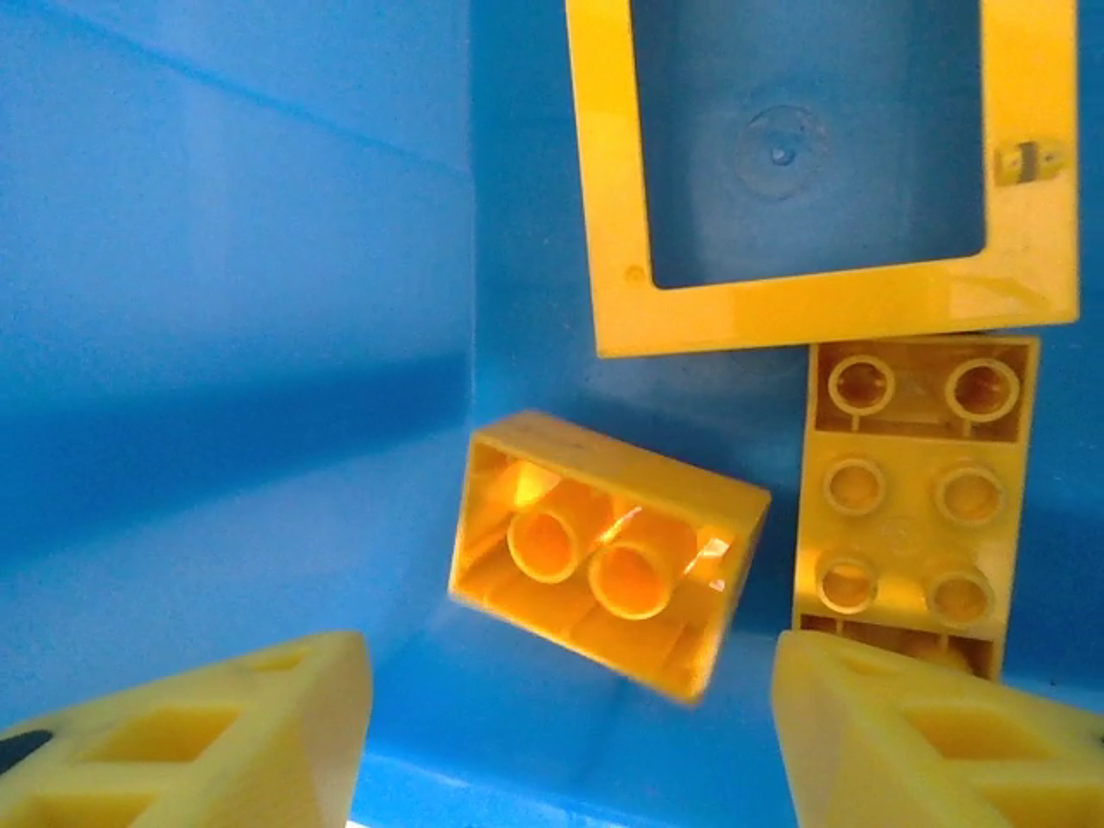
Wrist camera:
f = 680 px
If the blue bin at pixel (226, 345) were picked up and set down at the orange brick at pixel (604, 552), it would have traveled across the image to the right.
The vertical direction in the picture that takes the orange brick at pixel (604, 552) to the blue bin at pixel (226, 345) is up.
